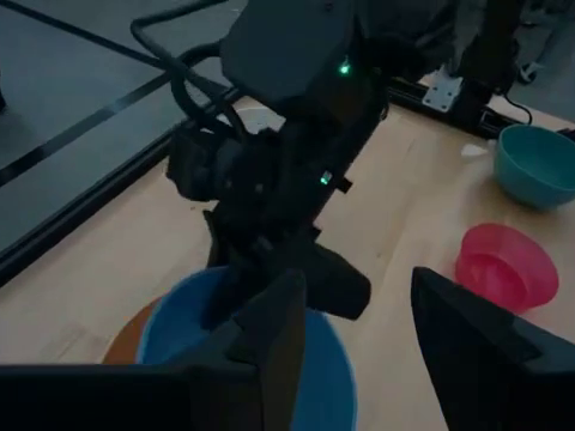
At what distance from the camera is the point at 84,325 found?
396 millimetres

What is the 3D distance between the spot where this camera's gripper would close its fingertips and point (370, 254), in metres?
0.384

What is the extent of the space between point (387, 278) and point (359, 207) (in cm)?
11.7

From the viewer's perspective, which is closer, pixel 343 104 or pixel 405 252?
pixel 343 104

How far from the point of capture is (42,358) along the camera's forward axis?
0.373 meters

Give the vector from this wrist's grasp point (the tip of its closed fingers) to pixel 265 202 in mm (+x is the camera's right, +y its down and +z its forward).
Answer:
(-34, -28, 125)

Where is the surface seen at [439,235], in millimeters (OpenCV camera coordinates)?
(208, 27, 513)

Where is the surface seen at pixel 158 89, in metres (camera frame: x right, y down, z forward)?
(-0.638, -0.633, 2.018)

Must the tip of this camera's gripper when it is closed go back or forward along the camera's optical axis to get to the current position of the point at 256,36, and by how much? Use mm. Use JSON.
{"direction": "forward", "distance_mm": 81}

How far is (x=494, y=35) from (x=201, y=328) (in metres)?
0.555

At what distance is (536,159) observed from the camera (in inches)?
23.62

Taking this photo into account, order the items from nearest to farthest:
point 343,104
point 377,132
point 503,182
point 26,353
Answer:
point 343,104
point 26,353
point 503,182
point 377,132

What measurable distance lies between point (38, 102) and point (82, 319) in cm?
182.8

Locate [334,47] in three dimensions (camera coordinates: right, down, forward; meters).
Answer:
(0.022, -0.076, 0.174)

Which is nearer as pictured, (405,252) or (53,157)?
(405,252)

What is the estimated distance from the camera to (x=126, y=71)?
2.098 meters

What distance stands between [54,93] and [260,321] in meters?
2.208

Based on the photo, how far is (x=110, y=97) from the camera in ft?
6.344

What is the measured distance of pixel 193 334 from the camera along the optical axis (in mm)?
269

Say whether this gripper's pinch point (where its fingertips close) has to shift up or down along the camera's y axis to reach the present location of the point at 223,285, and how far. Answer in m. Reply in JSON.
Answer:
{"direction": "down", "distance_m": 0.026}

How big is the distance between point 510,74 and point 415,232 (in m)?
0.320

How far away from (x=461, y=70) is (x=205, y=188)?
564 millimetres

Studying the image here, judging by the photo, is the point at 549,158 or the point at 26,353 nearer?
the point at 26,353

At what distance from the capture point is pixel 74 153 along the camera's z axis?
1.653 metres

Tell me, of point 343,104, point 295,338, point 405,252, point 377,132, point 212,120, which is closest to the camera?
point 295,338

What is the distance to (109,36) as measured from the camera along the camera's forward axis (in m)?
2.320

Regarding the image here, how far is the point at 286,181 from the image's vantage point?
0.228 meters
